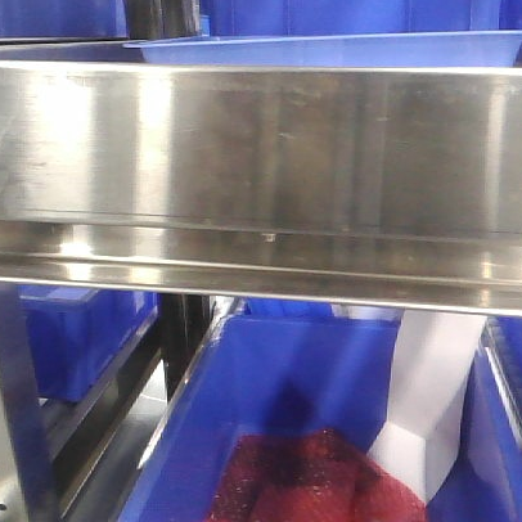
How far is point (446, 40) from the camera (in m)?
0.472
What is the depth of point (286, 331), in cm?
88.5
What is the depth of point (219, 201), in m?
0.268
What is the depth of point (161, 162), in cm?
26.6
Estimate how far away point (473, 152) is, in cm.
24.6
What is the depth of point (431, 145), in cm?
24.8
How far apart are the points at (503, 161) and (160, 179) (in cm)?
13.9
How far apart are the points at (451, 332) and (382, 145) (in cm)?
61.6
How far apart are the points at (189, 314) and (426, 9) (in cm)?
77.0
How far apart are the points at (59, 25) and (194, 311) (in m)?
0.621
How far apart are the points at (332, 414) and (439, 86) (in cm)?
74.3
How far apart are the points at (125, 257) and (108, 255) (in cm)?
0.9
